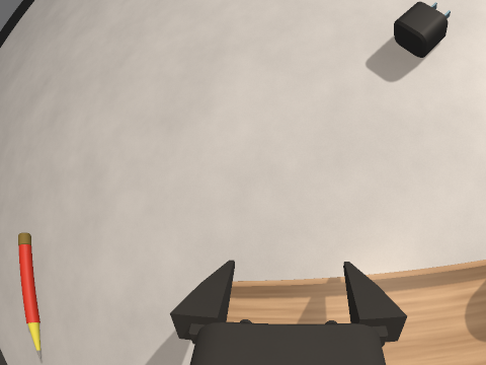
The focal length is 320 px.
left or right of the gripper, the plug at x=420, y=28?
right
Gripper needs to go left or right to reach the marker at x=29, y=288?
left
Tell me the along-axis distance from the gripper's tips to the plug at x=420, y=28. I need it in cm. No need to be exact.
about 8 cm
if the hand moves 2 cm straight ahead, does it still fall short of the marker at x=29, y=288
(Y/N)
Y
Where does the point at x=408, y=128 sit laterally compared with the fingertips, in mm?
right: 79 mm
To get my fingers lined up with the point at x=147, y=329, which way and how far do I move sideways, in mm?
left: 109 mm
